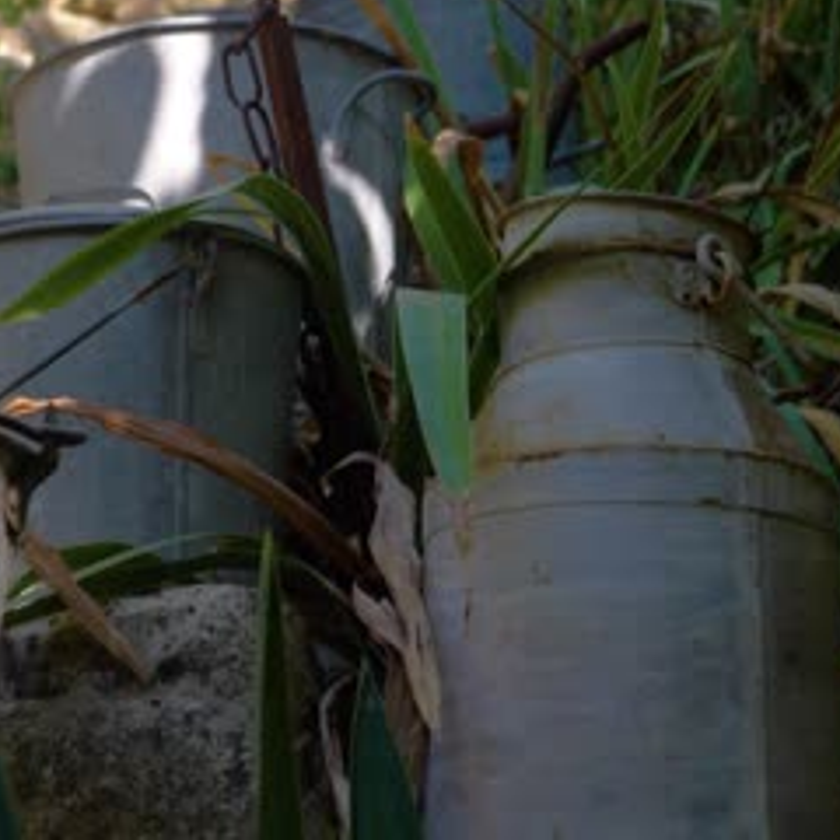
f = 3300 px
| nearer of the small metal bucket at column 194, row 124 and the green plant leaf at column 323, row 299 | The green plant leaf. |
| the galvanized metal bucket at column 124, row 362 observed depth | 228 centimeters. |
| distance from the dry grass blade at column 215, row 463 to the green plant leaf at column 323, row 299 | 18 centimeters. |
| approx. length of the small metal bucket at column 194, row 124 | 32 centimeters. |
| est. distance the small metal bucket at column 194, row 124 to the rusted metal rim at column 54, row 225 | 38 centimeters. |
